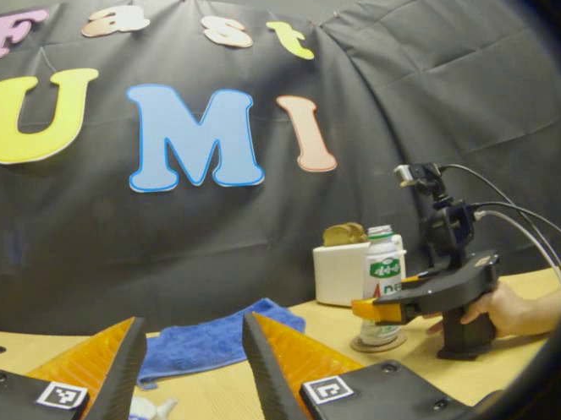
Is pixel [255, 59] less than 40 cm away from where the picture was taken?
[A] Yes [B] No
[B] No
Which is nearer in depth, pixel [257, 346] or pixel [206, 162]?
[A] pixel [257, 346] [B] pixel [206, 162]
[A] pixel [257, 346]
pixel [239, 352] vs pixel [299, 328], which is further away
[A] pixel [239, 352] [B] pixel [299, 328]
[B] pixel [299, 328]
